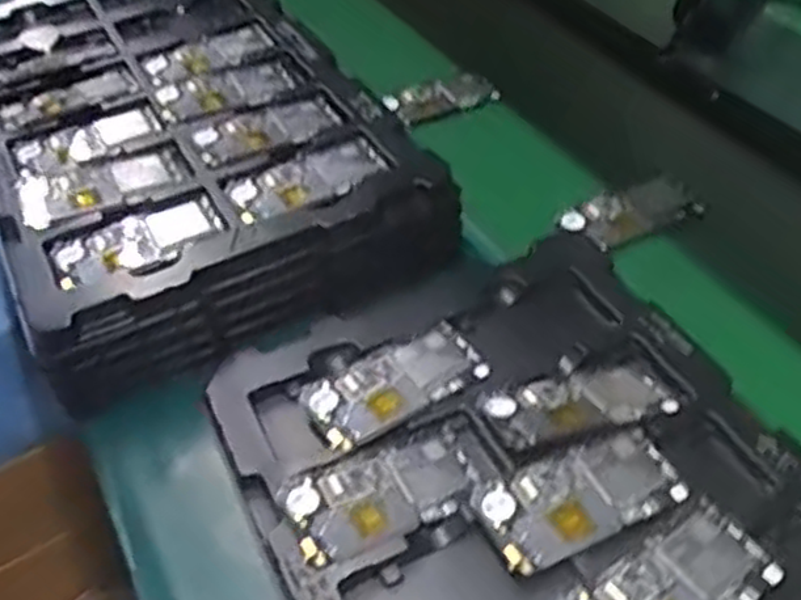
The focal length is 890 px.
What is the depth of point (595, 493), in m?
0.547
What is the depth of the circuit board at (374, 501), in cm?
56.6
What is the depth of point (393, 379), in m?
0.625
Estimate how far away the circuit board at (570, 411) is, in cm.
59.8
